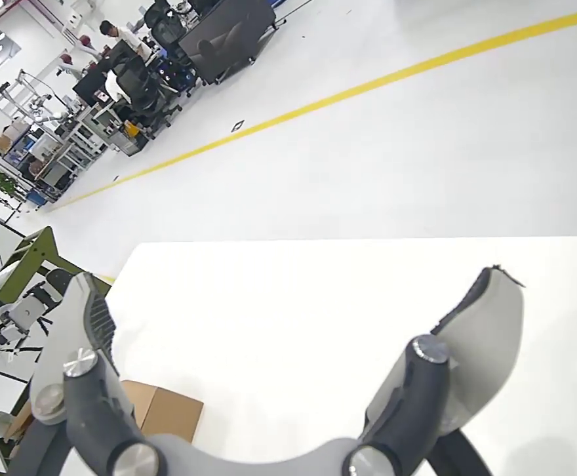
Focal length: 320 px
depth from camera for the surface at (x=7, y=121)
About 4.02 metres.
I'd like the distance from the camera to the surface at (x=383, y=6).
About 2.45 metres.
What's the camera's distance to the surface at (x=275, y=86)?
About 2.73 metres.
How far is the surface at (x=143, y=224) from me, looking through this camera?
About 2.65 metres.
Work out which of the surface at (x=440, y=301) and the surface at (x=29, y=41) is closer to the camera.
The surface at (x=440, y=301).
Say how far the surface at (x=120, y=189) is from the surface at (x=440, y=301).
About 3.82 metres.
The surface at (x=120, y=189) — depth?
About 3.46 metres.
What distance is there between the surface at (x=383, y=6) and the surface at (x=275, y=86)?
About 1.02 metres.
